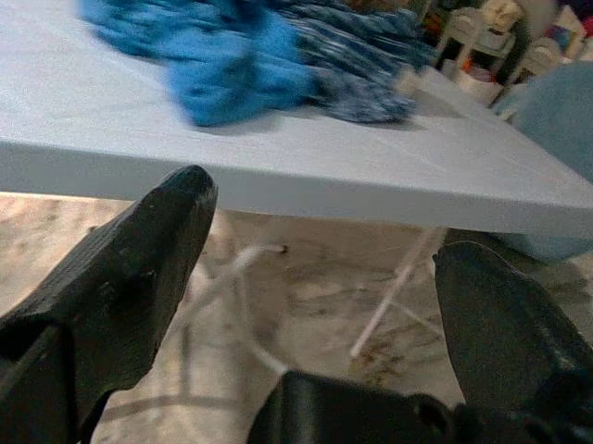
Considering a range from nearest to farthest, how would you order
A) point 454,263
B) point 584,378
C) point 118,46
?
point 584,378 → point 454,263 → point 118,46

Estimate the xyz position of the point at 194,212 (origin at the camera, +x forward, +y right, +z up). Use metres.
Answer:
(0.080, -0.021, 0.002)

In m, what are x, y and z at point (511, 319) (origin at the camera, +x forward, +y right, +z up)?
(0.070, 0.041, -0.018)

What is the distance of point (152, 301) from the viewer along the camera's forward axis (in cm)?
6.2

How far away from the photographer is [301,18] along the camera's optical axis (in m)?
0.352

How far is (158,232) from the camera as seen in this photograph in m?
0.067

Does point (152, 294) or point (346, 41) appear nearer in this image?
point (152, 294)

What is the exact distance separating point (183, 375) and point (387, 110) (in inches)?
29.69

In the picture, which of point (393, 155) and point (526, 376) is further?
point (393, 155)

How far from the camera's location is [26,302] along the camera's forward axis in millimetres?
56

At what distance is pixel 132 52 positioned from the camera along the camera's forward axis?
328 mm

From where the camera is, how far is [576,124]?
880 millimetres

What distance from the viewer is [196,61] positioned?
10.55 inches

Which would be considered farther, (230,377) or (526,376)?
(230,377)

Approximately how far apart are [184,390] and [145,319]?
88.6 cm

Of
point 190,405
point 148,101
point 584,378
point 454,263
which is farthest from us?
point 190,405

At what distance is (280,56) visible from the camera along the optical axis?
32.5 cm

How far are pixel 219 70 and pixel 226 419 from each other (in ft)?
2.576

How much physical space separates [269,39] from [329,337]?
2.722 feet

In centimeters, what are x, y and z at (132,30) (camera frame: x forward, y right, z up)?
(31.8, -13.8, 16.4)

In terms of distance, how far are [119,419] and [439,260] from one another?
89.5 centimetres

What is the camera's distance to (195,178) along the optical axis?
9.1 centimetres

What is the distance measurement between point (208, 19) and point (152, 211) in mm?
295
